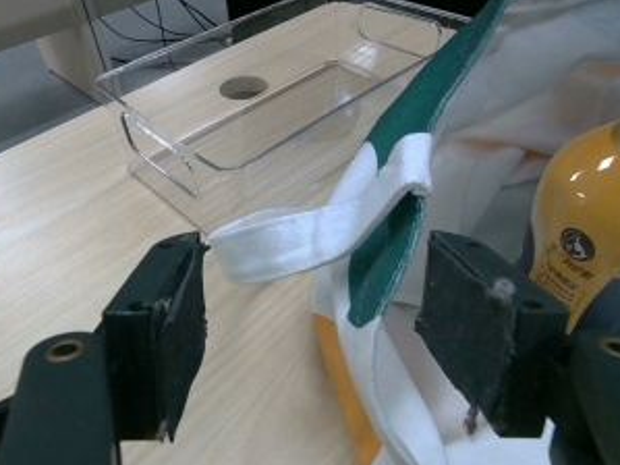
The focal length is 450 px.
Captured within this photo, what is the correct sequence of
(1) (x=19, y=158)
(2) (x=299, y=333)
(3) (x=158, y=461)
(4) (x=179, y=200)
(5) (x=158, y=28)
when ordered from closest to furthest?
1. (3) (x=158, y=461)
2. (2) (x=299, y=333)
3. (4) (x=179, y=200)
4. (1) (x=19, y=158)
5. (5) (x=158, y=28)

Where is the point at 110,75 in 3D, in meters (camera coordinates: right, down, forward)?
(-0.137, -0.108, 0.301)

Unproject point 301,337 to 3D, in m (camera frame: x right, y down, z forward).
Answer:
(-0.005, 0.059, 0.252)

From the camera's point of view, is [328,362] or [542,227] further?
[328,362]

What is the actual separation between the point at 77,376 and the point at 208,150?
33.1 centimetres

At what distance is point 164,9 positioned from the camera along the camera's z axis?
6.329 ft

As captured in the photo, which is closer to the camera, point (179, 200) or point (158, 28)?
point (179, 200)

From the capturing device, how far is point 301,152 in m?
0.269

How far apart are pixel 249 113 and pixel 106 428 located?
38.8cm

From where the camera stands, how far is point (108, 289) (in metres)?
0.273

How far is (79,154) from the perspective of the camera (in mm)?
371

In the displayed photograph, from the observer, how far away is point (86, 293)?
270 millimetres

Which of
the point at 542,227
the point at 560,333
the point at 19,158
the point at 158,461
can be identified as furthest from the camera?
the point at 19,158

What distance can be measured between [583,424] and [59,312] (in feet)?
0.897

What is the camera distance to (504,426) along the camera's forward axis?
7.7cm

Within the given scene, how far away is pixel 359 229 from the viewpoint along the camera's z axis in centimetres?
13.3

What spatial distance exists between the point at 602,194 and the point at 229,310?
0.633ft

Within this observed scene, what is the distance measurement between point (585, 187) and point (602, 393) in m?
0.101

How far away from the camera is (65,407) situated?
0.053 metres

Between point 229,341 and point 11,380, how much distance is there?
0.118 m

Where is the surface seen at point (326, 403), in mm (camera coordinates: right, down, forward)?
(8, 86, 226)

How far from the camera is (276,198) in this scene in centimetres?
28.2

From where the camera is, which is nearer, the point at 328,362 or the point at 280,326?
the point at 328,362
